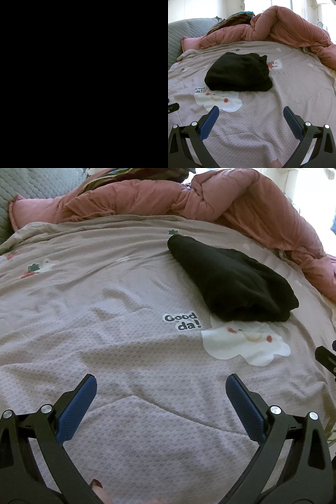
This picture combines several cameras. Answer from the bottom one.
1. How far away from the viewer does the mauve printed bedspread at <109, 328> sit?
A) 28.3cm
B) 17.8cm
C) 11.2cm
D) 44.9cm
B) 17.8cm
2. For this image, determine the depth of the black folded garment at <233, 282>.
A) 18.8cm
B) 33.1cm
A) 18.8cm
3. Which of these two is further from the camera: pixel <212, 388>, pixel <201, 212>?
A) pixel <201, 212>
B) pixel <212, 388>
A) pixel <201, 212>
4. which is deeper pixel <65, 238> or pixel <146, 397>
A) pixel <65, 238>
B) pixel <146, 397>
A) pixel <65, 238>
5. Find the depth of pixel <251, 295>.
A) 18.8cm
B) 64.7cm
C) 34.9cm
A) 18.8cm
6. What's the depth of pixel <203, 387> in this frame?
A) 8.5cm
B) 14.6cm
B) 14.6cm
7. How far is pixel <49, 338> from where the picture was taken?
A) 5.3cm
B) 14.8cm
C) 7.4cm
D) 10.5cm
B) 14.8cm
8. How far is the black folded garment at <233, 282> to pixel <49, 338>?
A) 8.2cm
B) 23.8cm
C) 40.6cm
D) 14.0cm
B) 23.8cm
